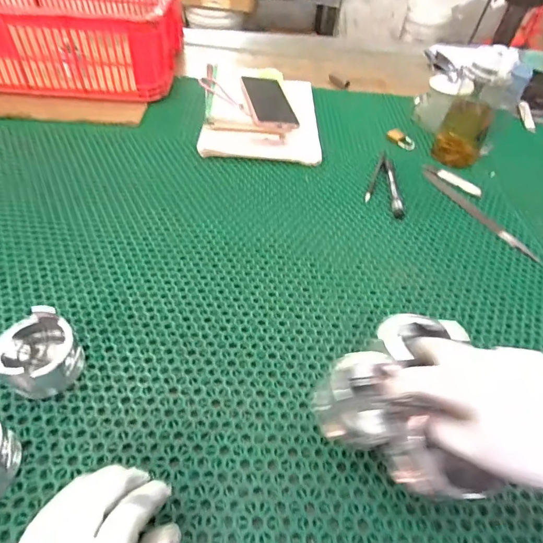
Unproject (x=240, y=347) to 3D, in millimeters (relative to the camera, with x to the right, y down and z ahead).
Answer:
(-32, 80, 398)

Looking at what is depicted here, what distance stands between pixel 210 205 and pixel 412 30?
2360mm

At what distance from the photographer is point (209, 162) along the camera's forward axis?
62.6cm

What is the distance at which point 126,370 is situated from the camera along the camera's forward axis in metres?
0.370

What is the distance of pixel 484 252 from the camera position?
0.533 meters

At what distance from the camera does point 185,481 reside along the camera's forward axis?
0.311 meters

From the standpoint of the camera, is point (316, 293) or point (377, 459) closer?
point (377, 459)

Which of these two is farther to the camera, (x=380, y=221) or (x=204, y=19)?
(x=204, y=19)

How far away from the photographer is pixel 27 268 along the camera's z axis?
44.9 cm

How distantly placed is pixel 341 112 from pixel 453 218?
0.335m

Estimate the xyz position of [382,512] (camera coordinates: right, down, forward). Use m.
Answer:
(0.089, 0.194, 0.307)

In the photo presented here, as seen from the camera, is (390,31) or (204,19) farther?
(390,31)

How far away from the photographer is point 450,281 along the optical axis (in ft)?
1.605

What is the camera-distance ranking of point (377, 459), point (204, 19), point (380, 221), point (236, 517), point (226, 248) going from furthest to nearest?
point (204, 19), point (380, 221), point (226, 248), point (377, 459), point (236, 517)

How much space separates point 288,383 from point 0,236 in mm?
404

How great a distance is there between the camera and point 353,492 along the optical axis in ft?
1.033

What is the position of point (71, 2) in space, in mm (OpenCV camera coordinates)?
(-486, -653, 922)

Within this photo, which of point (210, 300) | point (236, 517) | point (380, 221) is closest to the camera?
point (236, 517)

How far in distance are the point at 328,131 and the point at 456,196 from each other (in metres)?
0.258

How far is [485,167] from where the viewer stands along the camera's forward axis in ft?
2.272

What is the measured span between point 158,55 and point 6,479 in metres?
0.683

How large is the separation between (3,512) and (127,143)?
1.761ft

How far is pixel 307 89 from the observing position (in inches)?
30.84
